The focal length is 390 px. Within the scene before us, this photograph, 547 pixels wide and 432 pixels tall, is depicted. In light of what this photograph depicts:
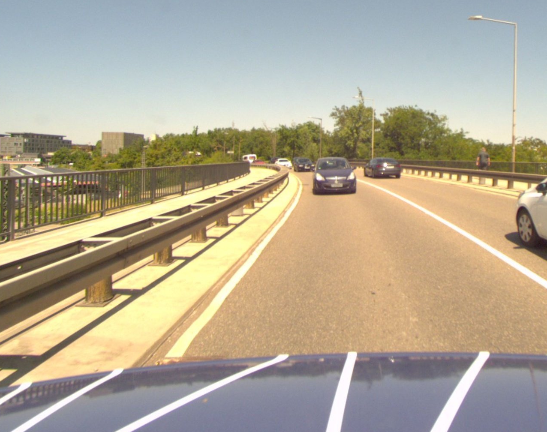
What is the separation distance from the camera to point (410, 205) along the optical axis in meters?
11.8

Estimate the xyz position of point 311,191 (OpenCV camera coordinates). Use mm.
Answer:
(1847, -1088, 18017)

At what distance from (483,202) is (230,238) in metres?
8.76

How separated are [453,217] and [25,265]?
840 centimetres

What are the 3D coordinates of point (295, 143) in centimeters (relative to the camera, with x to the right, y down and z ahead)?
(448, -1352, 7355)

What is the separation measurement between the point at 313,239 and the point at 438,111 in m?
46.0

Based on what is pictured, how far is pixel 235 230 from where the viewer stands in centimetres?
847

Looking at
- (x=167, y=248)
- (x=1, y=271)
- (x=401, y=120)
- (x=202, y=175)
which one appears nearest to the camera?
(x=167, y=248)

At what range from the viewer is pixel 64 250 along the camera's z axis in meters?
7.06

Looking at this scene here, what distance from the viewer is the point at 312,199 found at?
1463 centimetres

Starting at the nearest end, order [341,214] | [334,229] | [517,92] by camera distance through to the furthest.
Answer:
1. [334,229]
2. [341,214]
3. [517,92]

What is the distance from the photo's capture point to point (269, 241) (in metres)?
7.74

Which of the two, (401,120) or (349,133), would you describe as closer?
(401,120)

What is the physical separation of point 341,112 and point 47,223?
178 feet

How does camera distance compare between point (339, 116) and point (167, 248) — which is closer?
point (167, 248)

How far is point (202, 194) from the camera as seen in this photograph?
15339 mm

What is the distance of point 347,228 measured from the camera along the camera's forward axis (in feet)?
28.8

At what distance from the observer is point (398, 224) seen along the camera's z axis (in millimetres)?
9052

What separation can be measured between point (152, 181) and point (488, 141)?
53968 millimetres

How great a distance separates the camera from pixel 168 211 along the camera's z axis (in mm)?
10895

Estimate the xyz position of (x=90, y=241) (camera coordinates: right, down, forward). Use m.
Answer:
(-3.00, 0.39, 7.58)

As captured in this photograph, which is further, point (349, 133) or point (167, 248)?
point (349, 133)

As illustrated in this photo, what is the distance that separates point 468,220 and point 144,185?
8.29 meters
